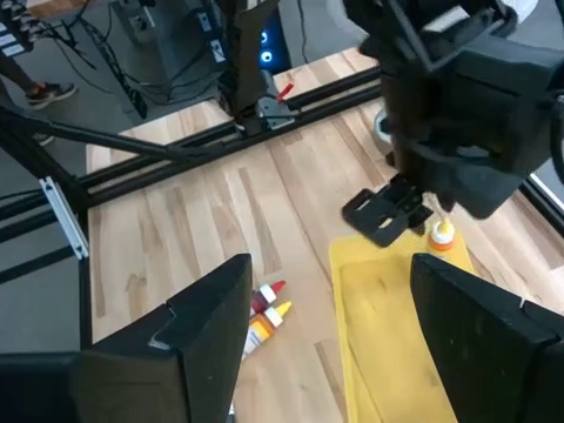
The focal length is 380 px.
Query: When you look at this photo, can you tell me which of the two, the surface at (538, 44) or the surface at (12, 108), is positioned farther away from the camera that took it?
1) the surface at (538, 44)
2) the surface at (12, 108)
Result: 1
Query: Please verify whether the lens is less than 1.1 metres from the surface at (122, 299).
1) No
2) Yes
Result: 2
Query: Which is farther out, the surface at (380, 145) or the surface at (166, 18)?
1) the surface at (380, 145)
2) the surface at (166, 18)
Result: 2
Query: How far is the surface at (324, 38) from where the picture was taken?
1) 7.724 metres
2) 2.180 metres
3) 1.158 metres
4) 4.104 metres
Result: 2
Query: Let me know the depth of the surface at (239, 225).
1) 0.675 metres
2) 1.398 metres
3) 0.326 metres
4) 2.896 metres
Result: 1
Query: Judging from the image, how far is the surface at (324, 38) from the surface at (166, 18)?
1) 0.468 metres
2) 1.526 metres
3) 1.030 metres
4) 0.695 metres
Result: 3
